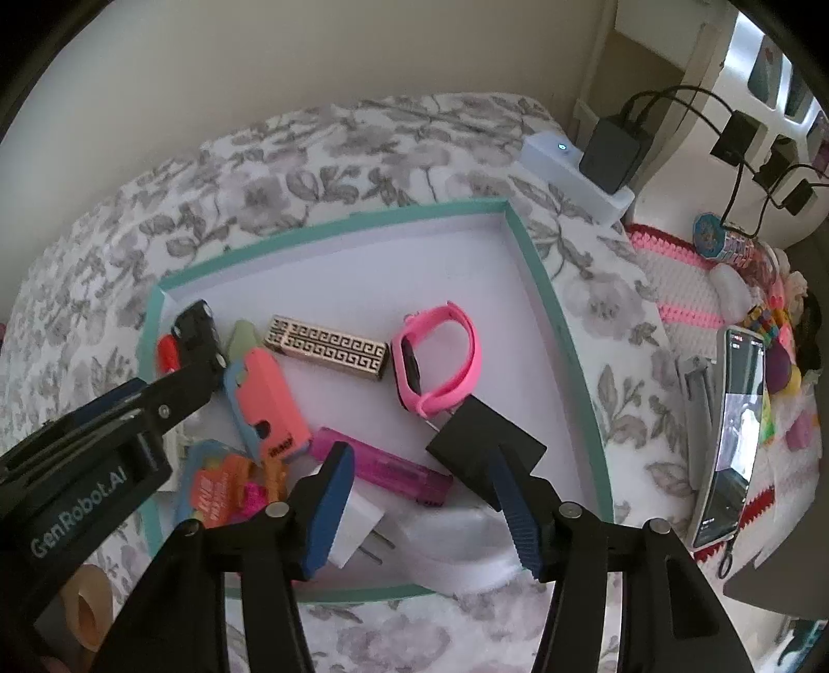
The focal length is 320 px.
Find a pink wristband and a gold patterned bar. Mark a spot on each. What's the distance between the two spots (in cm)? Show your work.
Pink wristband: pixel (453, 391), depth ≈ 15.8 cm
Gold patterned bar: pixel (349, 353), depth ≈ 18.3 cm
Difference across the image ≈ 6.1 cm
Depth difference = 18.3 − 15.8 = 2.5 cm
Straight-line distance = √(difference across the image² + depth difference²) = √(6.1² + 2.5²) = 6.6 cm
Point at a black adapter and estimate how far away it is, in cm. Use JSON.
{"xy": [617, 148], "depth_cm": 17.3}
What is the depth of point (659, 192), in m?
0.214
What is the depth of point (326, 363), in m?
0.186
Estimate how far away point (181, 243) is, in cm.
24.2
